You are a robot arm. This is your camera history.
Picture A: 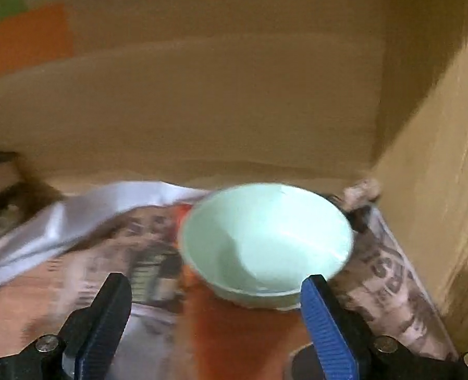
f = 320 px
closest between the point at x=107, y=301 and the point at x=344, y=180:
the point at x=107, y=301
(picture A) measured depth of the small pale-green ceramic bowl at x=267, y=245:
30.1 centimetres
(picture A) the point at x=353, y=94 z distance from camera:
30.8 centimetres
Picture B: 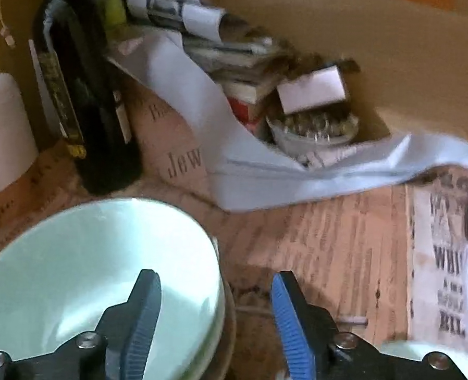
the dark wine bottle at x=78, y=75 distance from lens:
25.0 centimetres
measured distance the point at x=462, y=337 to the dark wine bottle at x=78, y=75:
36.8 centimetres
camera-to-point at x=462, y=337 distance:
16.8 centimetres
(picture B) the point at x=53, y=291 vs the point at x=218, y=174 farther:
the point at x=218, y=174
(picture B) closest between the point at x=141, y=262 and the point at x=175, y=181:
the point at x=141, y=262
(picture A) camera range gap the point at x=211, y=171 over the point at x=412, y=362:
28.2 centimetres
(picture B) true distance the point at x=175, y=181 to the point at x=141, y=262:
12.2 centimetres
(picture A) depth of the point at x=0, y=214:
28.9 centimetres
